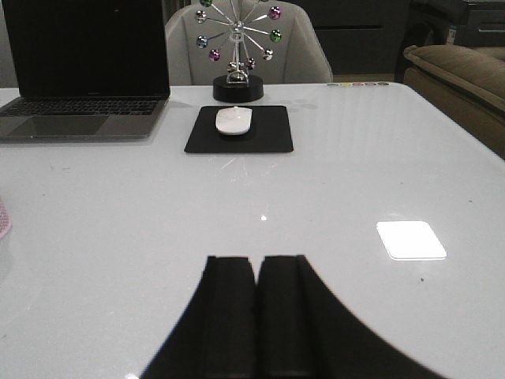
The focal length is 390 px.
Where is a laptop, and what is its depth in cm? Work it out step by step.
Pixel: (90, 57)
Edges: (16, 70), (167, 70)
Size in the image = 167 - 16 = 151 px
Actual size ~ 29.7 cm
Depth = focal length * actual size / size in the image = 390 * 29.7 / 151 = 76.7 cm
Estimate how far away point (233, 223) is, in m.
0.420
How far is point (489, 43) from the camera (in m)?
1.615
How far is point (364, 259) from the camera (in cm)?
36.9
